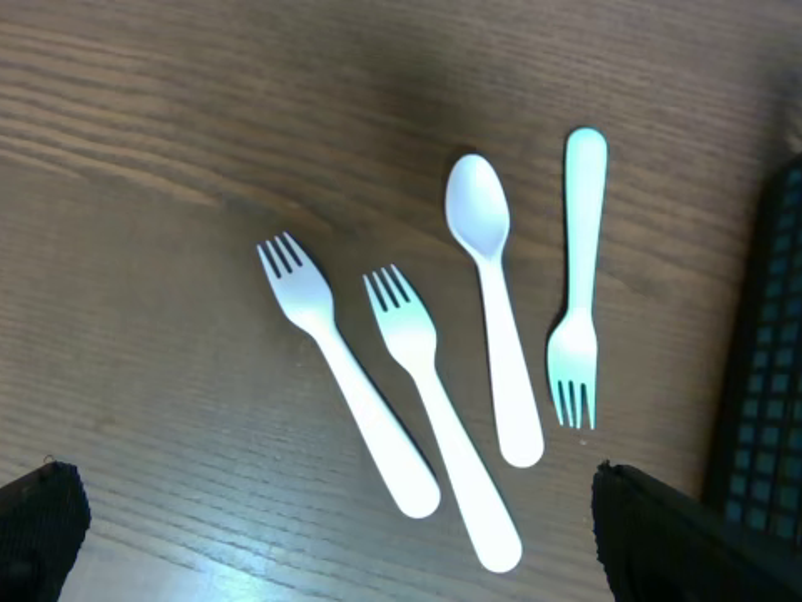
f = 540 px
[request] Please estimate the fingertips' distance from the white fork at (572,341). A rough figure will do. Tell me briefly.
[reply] Looks like 9 in.
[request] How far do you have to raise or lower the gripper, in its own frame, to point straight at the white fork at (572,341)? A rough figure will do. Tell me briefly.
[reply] The gripper should go 3 in down.
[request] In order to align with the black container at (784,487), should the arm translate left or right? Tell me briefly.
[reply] Right, judging by the image.
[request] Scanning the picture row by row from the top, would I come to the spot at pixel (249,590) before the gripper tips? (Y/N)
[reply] N.
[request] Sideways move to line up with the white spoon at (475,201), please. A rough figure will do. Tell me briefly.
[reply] Around 3 in right.
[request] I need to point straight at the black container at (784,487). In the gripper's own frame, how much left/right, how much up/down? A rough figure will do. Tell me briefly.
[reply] The gripper should go 7 in right and 4 in down.
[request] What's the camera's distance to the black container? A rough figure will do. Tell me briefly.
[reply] 9 in.
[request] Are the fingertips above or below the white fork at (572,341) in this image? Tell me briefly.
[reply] The fingertips appear below the white fork at (572,341) in the image.
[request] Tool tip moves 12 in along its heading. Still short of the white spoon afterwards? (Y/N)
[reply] N
